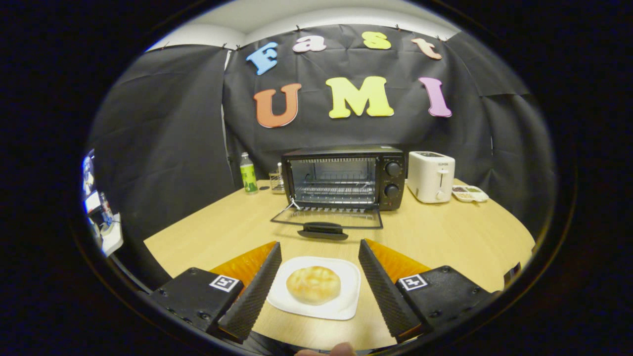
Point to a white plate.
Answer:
(346, 307)

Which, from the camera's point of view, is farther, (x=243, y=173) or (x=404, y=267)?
(x=243, y=173)

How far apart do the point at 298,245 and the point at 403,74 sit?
3.506ft

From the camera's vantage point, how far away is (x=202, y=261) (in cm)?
22.4

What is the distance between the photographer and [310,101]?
78.3cm

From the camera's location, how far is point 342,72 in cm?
70.7

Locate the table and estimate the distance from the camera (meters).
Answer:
[444,237], 0.266 meters

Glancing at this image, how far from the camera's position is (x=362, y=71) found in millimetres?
681

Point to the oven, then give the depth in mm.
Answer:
(346,176), 652 mm

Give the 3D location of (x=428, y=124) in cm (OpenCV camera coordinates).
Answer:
(57.7, -34.7, 66.1)

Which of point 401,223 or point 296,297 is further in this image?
point 401,223

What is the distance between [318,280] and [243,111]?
1052mm

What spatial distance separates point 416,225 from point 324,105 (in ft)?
2.54

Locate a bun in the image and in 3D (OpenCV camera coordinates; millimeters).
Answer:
(313, 284), at (-10, 160, 169)

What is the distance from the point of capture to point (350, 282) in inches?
7.85

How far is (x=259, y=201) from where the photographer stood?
57.7 cm

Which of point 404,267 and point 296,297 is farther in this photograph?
point 296,297

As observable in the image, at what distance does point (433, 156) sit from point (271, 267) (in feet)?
1.97

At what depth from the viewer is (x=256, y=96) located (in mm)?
816

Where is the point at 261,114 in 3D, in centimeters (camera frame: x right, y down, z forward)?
(-36.3, -46.0, 84.2)

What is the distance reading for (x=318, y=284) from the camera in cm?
16.8
